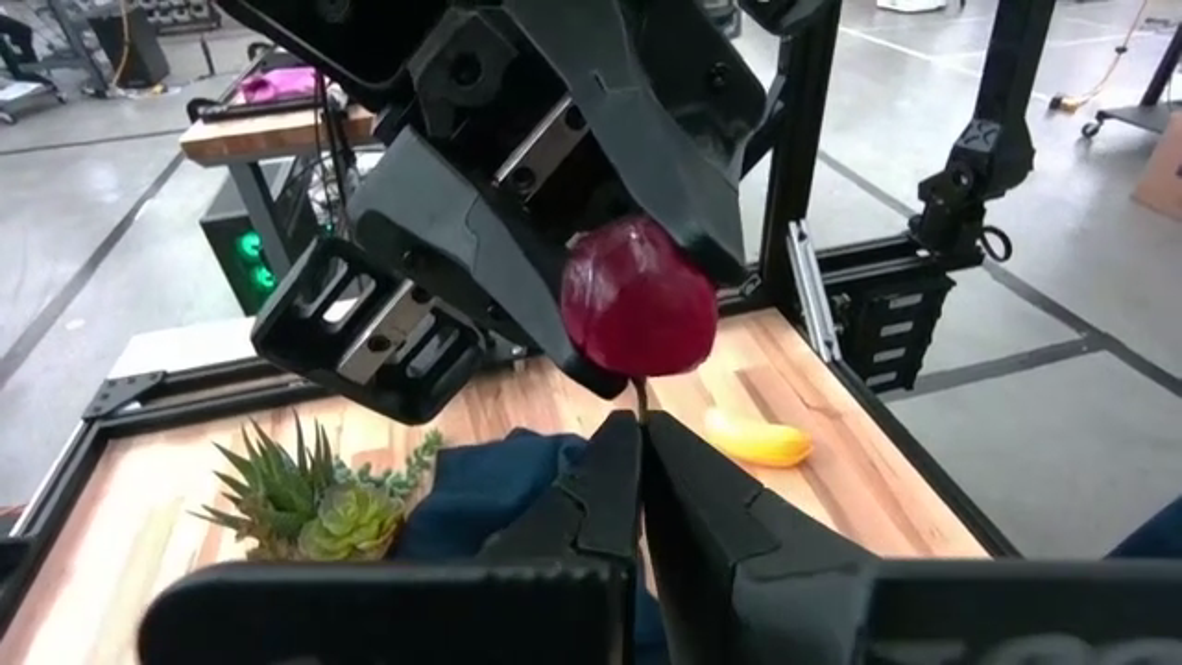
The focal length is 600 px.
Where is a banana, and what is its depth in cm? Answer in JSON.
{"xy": [765, 444], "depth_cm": 51.9}
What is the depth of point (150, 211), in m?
3.26
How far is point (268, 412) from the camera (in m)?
0.62
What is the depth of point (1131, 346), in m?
1.90
